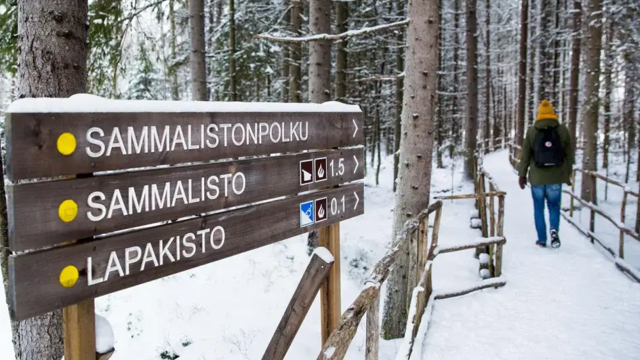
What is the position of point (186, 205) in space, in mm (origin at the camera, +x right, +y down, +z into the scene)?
(-632, 119, 2011)

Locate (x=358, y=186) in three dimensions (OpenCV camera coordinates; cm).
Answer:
(30, 5, 332)

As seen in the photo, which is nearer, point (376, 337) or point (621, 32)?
point (376, 337)

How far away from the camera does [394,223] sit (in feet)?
17.5

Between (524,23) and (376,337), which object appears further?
(524,23)

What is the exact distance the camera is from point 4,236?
3554 mm

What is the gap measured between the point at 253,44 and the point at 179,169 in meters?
11.4

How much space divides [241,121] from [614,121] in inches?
663

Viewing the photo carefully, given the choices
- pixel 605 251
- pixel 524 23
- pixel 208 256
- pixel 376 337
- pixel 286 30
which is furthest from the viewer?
pixel 524 23

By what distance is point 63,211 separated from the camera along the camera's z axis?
159 cm

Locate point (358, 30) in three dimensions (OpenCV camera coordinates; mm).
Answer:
(461, -1765, 5002)

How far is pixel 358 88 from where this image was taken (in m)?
18.1

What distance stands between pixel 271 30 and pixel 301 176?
31.5 feet

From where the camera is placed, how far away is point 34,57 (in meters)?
2.88

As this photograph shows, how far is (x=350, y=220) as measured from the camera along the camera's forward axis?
10.3 metres

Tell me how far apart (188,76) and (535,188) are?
24566 millimetres

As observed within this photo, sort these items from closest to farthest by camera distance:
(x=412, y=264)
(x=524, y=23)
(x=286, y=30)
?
(x=412, y=264) → (x=286, y=30) → (x=524, y=23)

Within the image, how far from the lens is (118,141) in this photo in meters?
1.76

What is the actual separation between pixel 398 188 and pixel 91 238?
396 cm

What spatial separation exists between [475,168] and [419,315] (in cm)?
903

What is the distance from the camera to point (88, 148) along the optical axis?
1660mm

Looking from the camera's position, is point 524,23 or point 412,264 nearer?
point 412,264

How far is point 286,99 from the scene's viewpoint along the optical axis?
575 inches
